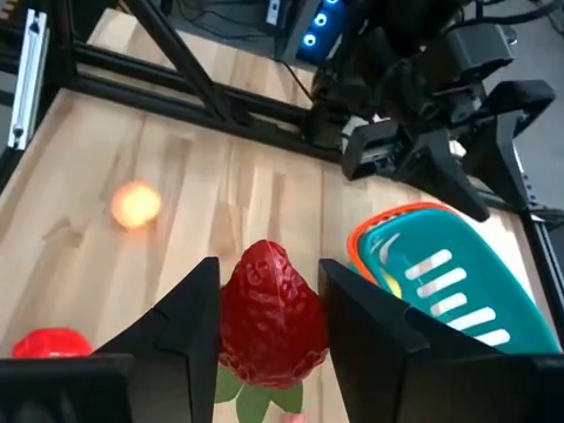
Query: Along the viewing direction, how far away is the red strawberry at pixel 272,313 in mm?
Result: 93mm
Query: Estimate the camera's range to the point at 340,155. (in mm)
Result: 567mm
Query: 200mm — is the point at 257,336 closer than that to the camera? Return a boolean.
Result: True
Query: What depth would a depth sensor at the camera report for the point at 548,120 in mm?
Result: 2739mm
Query: which one closer to camera, the point at 531,61 or the point at 252,227?
Result: The point at 252,227
Query: What's the length of the vector from the point at 371,242 to the red strawberry at pixel 272,313 in mm?
Result: 329mm
Query: Determine the distance from the point at 340,155 to the point at 548,120. (in mm)
Result: 2811mm
Query: Could you check if the point at 416,277 is closer to the camera than 1100mm? Return a boolean.
Result: True
